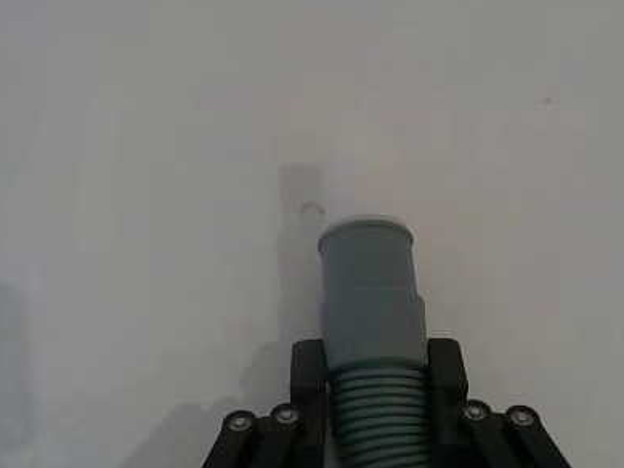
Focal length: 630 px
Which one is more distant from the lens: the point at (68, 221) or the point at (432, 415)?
the point at (68, 221)
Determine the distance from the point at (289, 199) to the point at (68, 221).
6.7 centimeters
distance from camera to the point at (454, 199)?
19.7 centimeters
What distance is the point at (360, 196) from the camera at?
20.4 centimeters
